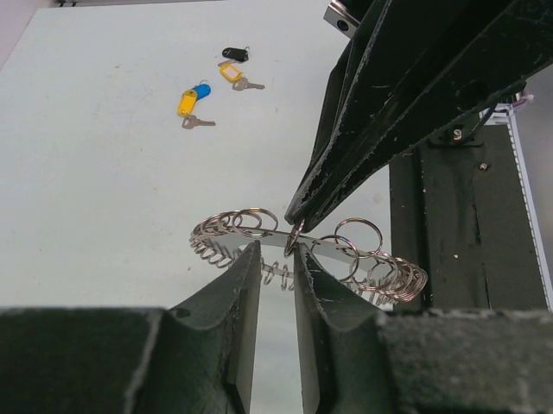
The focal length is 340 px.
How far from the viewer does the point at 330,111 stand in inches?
5.11

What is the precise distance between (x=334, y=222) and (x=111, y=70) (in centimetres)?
48.8

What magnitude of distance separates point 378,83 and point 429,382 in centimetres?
10.3

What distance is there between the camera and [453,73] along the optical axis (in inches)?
4.04

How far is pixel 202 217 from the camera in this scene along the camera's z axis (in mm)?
454

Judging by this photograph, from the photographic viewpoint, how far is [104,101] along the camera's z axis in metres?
0.569

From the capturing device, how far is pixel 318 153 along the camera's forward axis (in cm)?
13.7

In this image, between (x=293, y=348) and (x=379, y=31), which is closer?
(x=379, y=31)

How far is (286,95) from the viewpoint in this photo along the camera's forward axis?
532mm

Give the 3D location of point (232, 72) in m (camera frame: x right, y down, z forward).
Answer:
(-0.079, -0.228, 0.560)

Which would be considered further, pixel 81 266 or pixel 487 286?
pixel 81 266

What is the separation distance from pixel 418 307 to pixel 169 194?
0.352m

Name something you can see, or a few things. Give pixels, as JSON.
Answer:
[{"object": "keyring", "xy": [346, 254]}]

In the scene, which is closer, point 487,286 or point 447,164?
point 487,286

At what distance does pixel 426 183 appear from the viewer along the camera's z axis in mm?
436

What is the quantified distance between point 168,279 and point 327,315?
0.386 metres

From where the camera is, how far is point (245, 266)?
0.372 ft

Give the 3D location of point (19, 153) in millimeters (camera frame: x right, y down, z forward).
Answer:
(-420, -90, 539)
